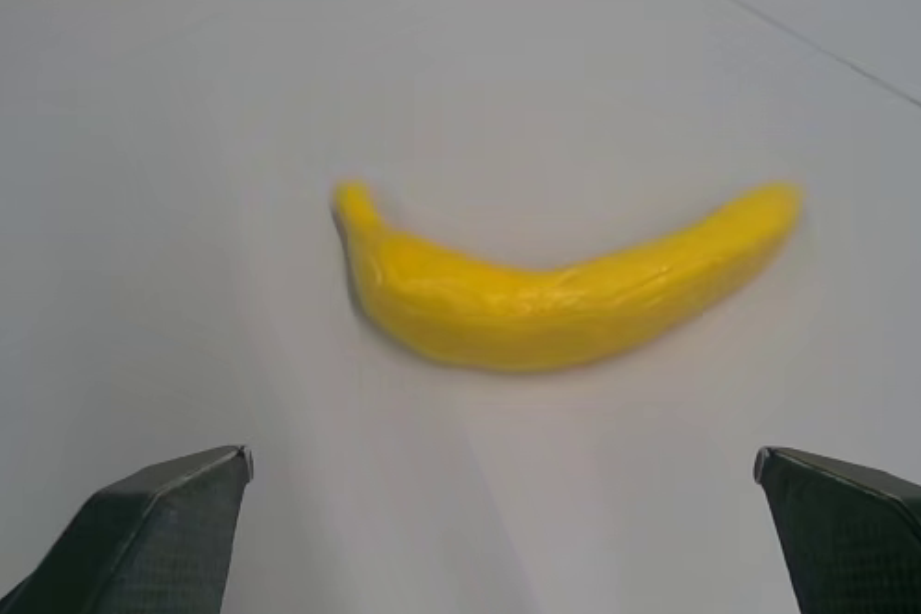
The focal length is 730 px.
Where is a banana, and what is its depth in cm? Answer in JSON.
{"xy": [559, 296], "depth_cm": 20.3}
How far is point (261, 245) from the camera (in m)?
0.240
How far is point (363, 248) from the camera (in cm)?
21.6
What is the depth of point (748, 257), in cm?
21.8
